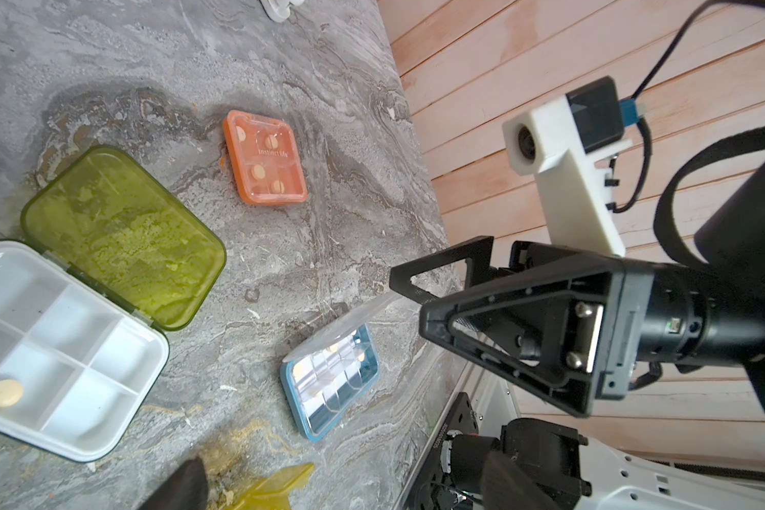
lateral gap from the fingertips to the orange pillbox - left: 65 mm
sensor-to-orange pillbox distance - 276 mm
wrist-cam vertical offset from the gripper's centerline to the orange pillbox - up: 50 mm
